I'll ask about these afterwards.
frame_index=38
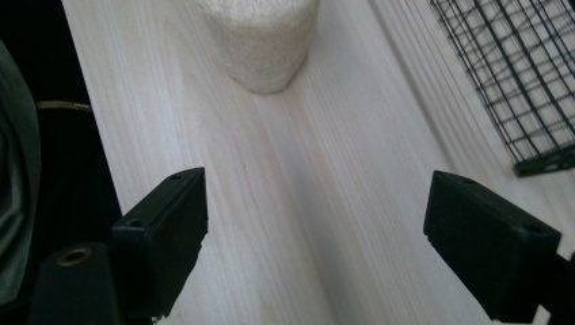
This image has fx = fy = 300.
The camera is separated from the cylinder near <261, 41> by 137 mm.
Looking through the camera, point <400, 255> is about 177 mm away.
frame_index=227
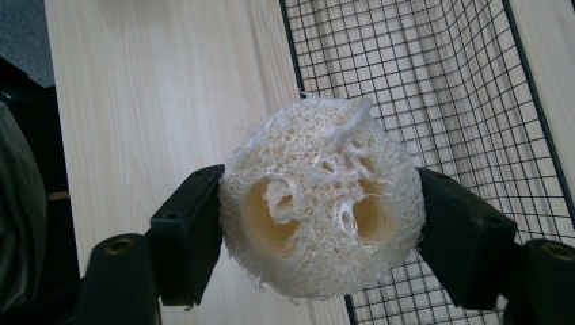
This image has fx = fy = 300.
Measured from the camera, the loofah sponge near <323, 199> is 71 mm away.
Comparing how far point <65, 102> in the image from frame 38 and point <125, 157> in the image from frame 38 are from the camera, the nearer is point <125, 157> in the image from frame 38.
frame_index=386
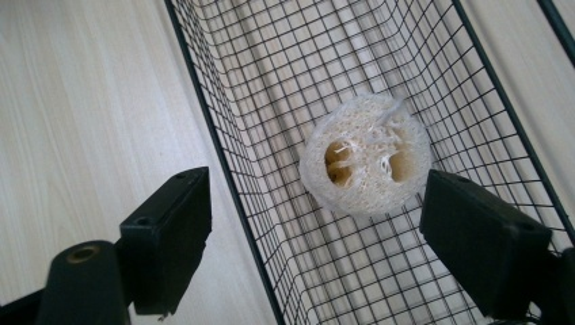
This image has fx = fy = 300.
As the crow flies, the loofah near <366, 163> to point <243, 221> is 69 mm.
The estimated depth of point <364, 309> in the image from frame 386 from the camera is 216 mm.
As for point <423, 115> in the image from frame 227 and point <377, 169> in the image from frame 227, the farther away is point <423, 115> in the image from frame 227.
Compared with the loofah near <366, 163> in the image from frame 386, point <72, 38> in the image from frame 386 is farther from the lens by 118 mm.
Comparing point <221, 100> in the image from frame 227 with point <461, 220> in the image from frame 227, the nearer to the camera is point <461, 220> in the image from frame 227.
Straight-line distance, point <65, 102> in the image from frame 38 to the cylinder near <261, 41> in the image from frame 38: 293 mm.
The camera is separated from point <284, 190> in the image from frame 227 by 73 mm.
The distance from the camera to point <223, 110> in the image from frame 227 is 285 mm.
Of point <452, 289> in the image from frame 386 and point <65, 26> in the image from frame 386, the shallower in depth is point <452, 289> in the image from frame 386.
